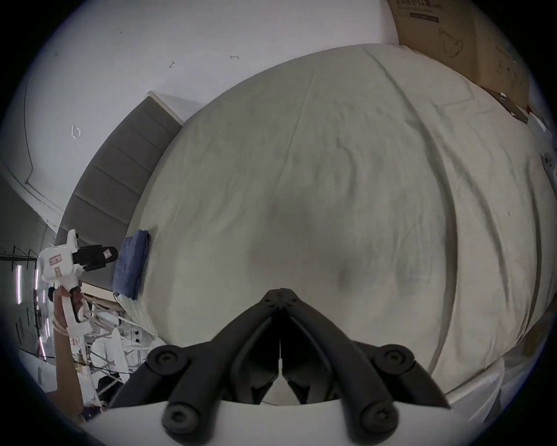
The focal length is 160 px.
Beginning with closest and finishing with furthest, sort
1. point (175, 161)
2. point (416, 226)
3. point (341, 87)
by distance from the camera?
point (416, 226)
point (341, 87)
point (175, 161)

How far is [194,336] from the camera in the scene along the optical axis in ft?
0.607

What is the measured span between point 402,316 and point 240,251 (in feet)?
0.639

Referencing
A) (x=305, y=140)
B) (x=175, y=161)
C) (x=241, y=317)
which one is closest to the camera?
(x=241, y=317)

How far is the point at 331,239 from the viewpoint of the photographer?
0.532 feet

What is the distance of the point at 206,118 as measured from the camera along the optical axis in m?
0.595

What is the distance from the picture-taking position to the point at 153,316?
245 mm

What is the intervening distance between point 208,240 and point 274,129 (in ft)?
0.795

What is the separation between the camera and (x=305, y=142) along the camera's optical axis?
0.238m

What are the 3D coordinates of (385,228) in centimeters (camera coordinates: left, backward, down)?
(-10.5, -14.0, 0.5)

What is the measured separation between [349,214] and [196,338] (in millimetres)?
262

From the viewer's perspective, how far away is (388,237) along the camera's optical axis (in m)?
0.136

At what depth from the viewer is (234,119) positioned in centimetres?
41.6

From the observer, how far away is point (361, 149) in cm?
18.8

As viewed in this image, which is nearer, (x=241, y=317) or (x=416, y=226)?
(x=241, y=317)

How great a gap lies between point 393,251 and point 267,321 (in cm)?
12.8

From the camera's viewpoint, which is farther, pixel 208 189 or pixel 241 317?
pixel 208 189

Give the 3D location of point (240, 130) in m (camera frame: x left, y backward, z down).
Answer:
(0.092, -0.358, -0.228)

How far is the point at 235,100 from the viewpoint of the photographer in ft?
1.729

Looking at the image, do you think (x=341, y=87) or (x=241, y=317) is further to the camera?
(x=341, y=87)

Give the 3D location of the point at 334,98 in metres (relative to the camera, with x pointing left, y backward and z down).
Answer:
(-0.115, -0.261, -0.255)

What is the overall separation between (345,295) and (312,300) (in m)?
0.032

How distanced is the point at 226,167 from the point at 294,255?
0.764ft
